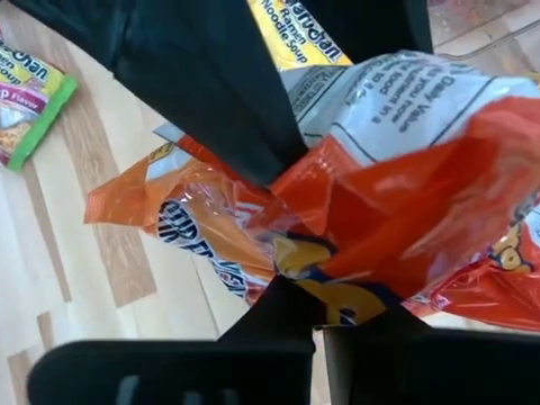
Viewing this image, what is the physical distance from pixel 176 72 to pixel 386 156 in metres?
0.039

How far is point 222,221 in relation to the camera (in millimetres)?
97

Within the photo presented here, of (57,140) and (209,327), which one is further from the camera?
(57,140)

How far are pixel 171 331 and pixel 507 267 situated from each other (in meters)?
0.302

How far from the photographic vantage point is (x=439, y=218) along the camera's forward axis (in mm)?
63

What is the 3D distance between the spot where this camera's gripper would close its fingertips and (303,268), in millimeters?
35

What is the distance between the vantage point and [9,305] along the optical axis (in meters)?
0.369

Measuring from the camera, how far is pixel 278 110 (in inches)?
2.48

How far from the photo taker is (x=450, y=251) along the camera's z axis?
0.222ft

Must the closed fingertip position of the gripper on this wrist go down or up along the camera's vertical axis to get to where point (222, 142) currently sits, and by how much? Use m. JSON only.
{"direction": "up", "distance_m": 0.031}

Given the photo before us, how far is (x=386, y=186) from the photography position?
0.064 m

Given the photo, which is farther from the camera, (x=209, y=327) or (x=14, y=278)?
(x=14, y=278)

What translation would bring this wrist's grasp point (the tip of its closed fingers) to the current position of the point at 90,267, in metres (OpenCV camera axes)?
(-0.189, 0.045, 0.251)

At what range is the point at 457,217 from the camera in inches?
2.50

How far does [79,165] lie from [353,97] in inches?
14.98

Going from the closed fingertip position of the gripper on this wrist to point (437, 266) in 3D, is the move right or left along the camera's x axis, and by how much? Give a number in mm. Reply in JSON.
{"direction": "right", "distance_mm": 22}

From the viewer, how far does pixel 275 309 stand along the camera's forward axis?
69mm

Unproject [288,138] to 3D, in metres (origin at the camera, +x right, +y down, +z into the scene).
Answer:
(0.003, -0.012, 0.067)

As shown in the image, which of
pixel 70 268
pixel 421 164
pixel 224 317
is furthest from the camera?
pixel 70 268

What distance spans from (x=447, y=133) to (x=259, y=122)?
0.105 ft

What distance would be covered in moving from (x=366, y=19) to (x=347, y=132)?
3.6 centimetres

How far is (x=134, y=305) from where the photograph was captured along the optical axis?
346 millimetres

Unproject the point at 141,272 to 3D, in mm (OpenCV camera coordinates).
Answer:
(-124, 68, 350)

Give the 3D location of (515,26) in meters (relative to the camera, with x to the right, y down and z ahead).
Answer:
(0.223, -0.160, 0.327)

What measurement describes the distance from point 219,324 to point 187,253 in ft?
0.237

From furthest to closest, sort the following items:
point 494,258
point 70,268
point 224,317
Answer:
point 70,268 > point 224,317 > point 494,258
